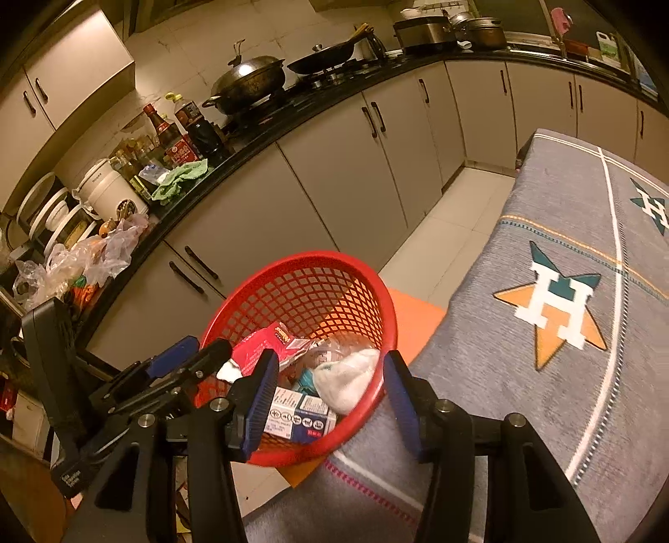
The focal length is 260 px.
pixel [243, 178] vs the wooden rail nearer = not in the image
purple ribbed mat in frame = no
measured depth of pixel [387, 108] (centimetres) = 80
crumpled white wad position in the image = [347, 382]
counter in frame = yes
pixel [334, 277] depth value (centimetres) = 27
